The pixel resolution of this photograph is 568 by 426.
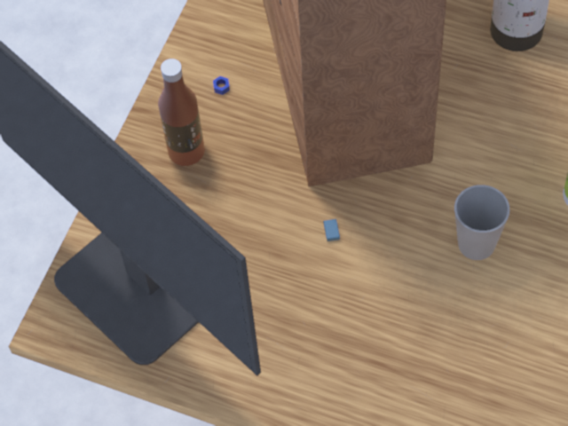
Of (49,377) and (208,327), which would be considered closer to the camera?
(208,327)

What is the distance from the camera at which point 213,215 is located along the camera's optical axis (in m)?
2.352

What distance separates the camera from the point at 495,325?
2240mm

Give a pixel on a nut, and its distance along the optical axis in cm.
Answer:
(221, 89), 245.3 cm

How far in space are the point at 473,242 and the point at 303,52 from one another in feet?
1.338

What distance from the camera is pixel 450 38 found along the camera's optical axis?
2501 millimetres

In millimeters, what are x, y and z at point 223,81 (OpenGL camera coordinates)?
(-100, 217, -2467)

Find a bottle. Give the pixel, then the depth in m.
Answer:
[180, 117], 2.278 m

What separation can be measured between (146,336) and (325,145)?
0.393 metres

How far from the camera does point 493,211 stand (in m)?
2.267

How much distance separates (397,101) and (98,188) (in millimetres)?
468

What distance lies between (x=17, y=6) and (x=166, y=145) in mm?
1467

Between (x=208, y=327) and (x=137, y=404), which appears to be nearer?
(x=208, y=327)

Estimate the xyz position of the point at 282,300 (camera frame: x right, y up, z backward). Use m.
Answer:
(-0.002, -0.132, -2.274)

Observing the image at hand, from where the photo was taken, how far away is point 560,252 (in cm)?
229.5

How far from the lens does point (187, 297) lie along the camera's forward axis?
2078 mm

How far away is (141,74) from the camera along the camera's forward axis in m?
3.594

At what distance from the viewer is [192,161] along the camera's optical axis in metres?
2.392

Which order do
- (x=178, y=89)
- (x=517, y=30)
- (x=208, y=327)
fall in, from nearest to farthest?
(x=208, y=327)
(x=178, y=89)
(x=517, y=30)
